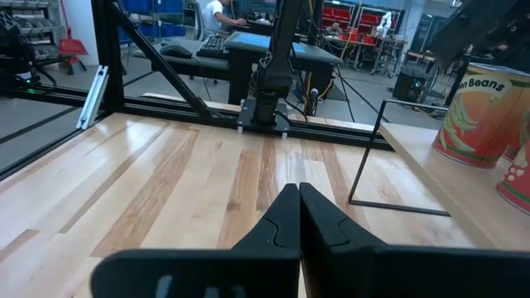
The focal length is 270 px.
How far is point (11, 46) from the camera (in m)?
0.625
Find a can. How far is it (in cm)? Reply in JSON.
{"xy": [472, 140], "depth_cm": 29.2}
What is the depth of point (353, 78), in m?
4.666
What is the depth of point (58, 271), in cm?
27.7
